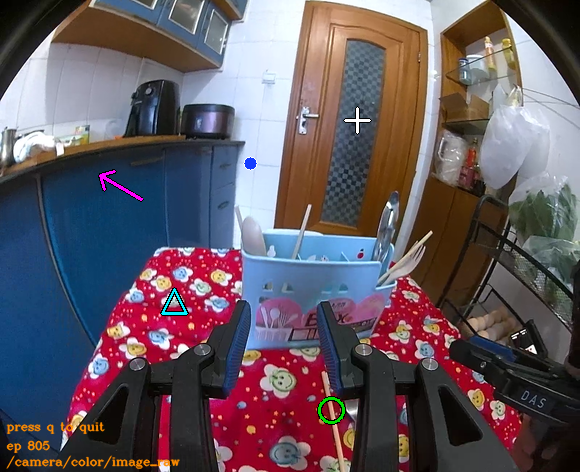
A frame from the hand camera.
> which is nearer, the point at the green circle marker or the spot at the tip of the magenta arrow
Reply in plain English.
the point at the green circle marker
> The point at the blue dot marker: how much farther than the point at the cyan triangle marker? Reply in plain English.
106.1 cm, approximately.
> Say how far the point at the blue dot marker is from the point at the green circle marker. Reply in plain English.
Looks like 142.9 cm.
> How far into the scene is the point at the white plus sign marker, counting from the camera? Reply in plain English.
About 116.6 cm.
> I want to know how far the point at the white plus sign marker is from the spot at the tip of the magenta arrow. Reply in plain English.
approx 133.6 cm
